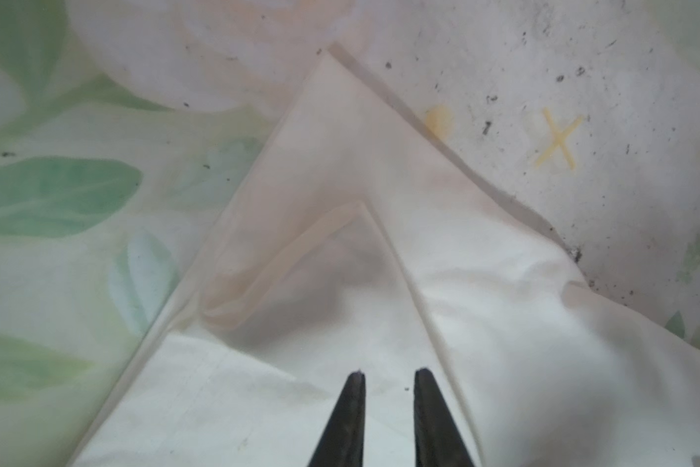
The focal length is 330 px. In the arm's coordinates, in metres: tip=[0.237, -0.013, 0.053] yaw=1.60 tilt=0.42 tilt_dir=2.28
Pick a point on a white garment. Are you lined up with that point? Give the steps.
White garment: at (444, 266)
Spot straight below the gripper: (352, 313)
Gap right in the image ≈ 0.040 m
Gap up in the image ≈ 0.014 m
Image right, in the arm's axes = (cos(yaw), sin(yaw)) = (cos(1.60), sin(1.60)) = (-0.029, 1.000)
Image up, in the arm's axes = (-sin(yaw), cos(yaw)) = (-1.000, -0.029)
Move = gap right × image right + gap up × image up = 0.040 × (-0.029, 1.000) + 0.014 × (-1.000, -0.029) = (-0.015, 0.040) m
Goal = tip + move = (0.237, -0.013) + (-0.015, 0.040) = (0.222, 0.027) m
Length of the move = √((-0.015)² + 0.040²) = 0.043 m
Lined up (within 0.02 m)? 0.043 ≥ 0.02, so no
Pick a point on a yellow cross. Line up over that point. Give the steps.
Yellow cross: at (559, 136)
Spot straight below the gripper: (352, 313)
Gap right in the image ≈ 0.098 m
Gap up in the image ≈ 0.066 m
Image right, in the arm's axes = (cos(yaw), sin(yaw)) = (cos(1.60), sin(1.60)) = (-0.029, 1.000)
Image up, in the arm's axes = (-sin(yaw), cos(yaw)) = (-1.000, -0.029)
Move = gap right × image right + gap up × image up = 0.098 × (-0.029, 1.000) + 0.066 × (-1.000, -0.029) = (-0.069, 0.096) m
Goal = tip + move = (0.237, -0.013) + (-0.069, 0.096) = (0.168, 0.083) m
Length of the move = √((-0.069)² + 0.096²) = 0.118 m
Lined up before moving (within 0.02 m)? 0.118 ≥ 0.02, so no
